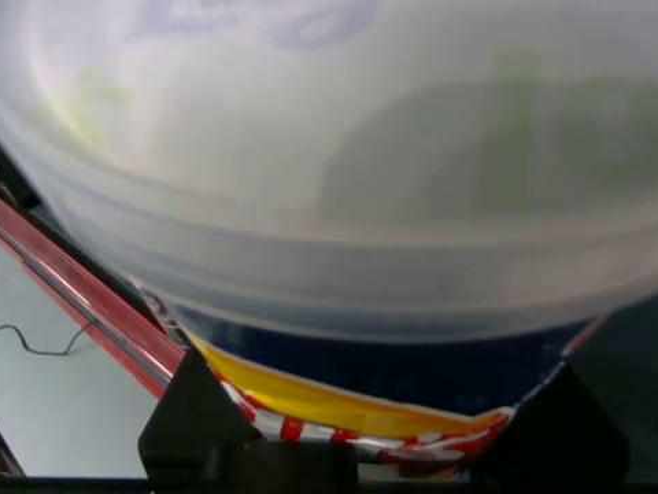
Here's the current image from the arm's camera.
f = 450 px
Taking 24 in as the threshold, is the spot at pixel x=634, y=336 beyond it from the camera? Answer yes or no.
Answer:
No.
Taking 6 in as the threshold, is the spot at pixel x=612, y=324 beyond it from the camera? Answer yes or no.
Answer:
Yes.
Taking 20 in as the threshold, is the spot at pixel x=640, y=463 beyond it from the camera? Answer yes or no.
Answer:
No.
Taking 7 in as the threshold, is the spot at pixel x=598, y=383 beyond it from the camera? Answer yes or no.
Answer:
Yes.
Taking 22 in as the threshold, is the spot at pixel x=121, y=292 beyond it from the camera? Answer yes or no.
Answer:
No.
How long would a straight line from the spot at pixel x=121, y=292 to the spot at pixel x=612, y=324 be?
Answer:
My estimate is 37.4 cm.
